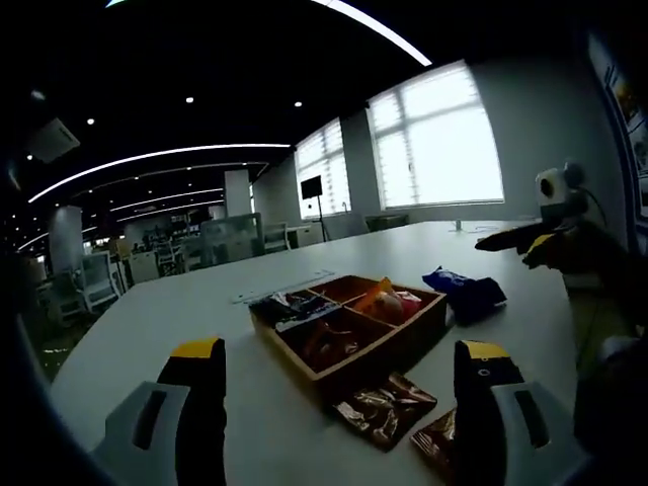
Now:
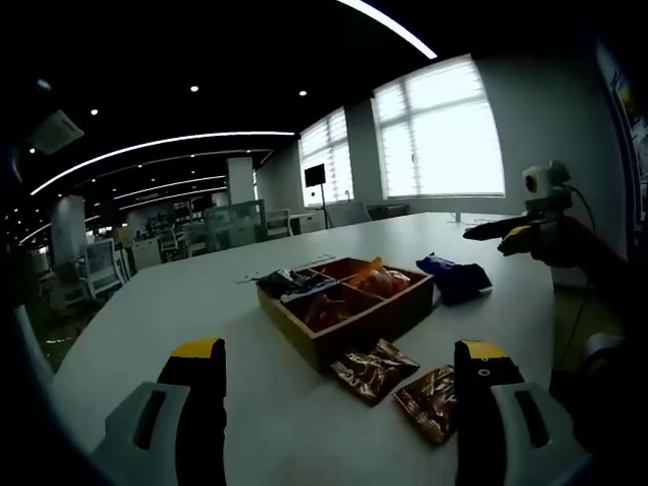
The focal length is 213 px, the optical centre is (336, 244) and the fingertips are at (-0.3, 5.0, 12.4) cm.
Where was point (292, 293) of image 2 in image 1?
[288, 320]
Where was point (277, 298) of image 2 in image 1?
[272, 326]
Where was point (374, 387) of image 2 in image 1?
[387, 431]
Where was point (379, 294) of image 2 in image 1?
[388, 320]
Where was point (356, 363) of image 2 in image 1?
[366, 406]
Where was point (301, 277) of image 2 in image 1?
[298, 301]
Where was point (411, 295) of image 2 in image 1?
[424, 318]
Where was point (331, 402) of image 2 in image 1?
[339, 447]
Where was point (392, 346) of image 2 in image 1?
[404, 379]
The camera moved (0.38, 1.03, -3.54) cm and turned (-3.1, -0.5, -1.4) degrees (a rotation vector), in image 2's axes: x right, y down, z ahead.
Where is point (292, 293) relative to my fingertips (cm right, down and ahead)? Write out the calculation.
Same point in image 1: (288, 320)
Lens distortion: too large to triangulate
Depth by eye ≈ 28.1 cm
Right of the camera ≈ -6.1 cm
Down from the camera ≈ 6.6 cm
From the fingertips = (right, down, depth) - fingertips = (-6.1, 6.6, 28.1) - (-0.3, 5.0, 12.4) = (-5.8, 1.6, 15.7) cm
Would the fingertips close on that exact spot? no
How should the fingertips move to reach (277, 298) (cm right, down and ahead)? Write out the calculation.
Same point in image 1: (272, 326)
Lens distortion: too large to triangulate
Depth by eye ≈ 27.2 cm
Right of the camera ≈ -7.9 cm
Down from the camera ≈ 7.2 cm
From the fingertips = (right, down, depth) - fingertips = (-7.9, 7.2, 27.2) - (-0.3, 5.0, 12.4) = (-7.6, 2.2, 14.8) cm
Would the fingertips close on that exact spot? no
